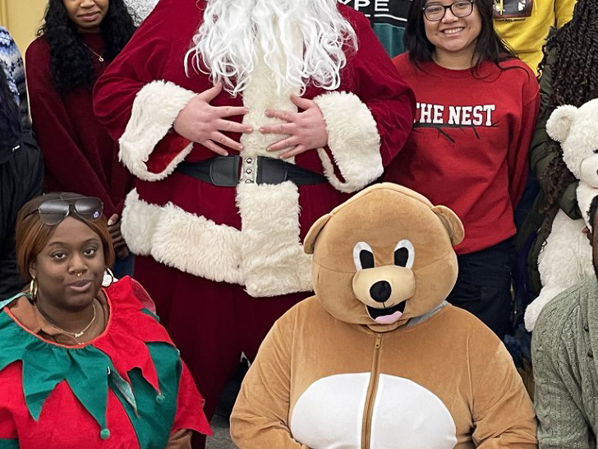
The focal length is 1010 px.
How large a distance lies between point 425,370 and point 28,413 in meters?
0.84

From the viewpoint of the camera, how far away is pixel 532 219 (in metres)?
2.73

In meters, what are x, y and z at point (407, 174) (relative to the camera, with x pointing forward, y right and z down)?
(2.74, 0.30, -0.14)

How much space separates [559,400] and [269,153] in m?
0.90

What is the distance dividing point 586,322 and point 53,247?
116 centimetres

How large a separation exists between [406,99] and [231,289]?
2.17 feet

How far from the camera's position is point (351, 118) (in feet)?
8.08

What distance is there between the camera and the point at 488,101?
2.66m

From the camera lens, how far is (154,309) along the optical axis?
8.23 ft

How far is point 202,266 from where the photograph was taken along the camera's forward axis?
2.50 metres

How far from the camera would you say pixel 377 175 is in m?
2.53

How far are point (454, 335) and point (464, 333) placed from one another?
23 mm

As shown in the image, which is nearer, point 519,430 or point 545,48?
point 519,430

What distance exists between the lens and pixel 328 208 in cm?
254

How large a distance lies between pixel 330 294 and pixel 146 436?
0.51 metres

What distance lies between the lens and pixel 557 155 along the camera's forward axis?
103 inches

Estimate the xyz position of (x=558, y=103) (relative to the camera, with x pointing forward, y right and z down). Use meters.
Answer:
(2.68, 0.70, -0.33)

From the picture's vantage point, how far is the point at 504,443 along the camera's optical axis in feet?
7.32

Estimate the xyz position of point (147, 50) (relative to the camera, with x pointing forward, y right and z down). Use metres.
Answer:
(2.60, -0.39, -0.45)
